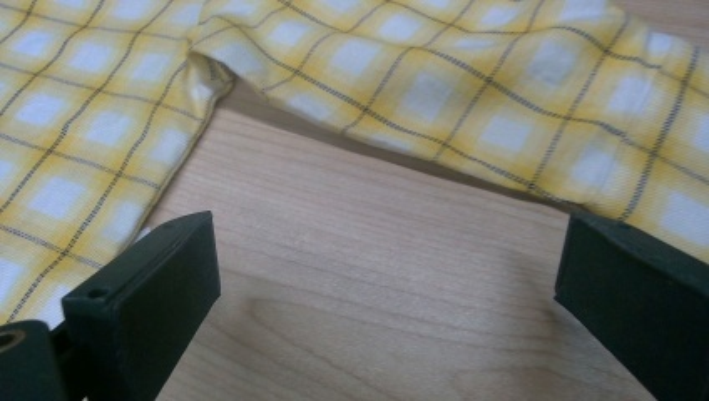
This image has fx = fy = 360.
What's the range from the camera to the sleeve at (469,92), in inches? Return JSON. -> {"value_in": 4.8}
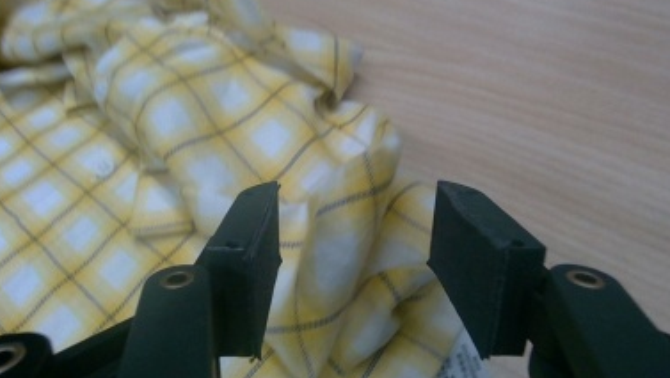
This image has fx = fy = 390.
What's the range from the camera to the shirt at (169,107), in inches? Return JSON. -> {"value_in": 6.2}
